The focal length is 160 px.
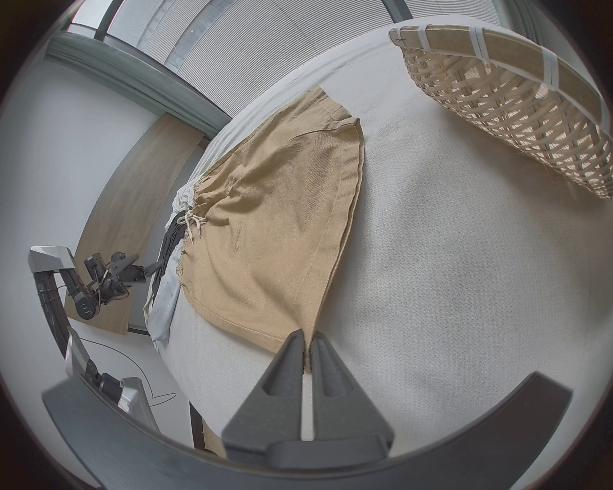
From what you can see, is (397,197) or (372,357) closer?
(372,357)

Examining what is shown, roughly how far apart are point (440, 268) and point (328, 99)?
0.325 meters

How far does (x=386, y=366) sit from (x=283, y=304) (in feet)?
0.297

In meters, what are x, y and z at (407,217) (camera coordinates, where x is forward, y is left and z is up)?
(0.109, -0.075, 0.021)

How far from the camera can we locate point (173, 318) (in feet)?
1.124

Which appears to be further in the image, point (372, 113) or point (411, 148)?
point (372, 113)

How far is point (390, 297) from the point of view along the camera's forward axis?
10.0 cm

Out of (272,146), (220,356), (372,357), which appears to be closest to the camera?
(372,357)

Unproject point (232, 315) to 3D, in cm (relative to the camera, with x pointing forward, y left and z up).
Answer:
(16.8, 8.2, -7.8)

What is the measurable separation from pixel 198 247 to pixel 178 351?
24.8cm

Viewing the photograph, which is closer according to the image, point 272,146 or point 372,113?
point 372,113

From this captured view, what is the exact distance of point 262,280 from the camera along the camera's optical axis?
0.158m

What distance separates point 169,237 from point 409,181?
674 millimetres

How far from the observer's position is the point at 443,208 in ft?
0.306

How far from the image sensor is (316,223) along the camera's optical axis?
149 millimetres

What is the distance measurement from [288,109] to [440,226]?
1.287 feet

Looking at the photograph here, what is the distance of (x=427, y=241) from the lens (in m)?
0.096

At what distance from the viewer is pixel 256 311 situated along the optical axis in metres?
0.151

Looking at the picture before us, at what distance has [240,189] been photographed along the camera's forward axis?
240mm

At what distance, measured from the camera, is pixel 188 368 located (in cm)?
23.4

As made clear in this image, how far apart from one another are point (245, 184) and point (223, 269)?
0.131 metres

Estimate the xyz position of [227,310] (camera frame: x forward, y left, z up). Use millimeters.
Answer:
(176, 92, -76)

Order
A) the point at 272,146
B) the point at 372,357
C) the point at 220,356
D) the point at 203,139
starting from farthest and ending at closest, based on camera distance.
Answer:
the point at 203,139 > the point at 272,146 > the point at 220,356 > the point at 372,357
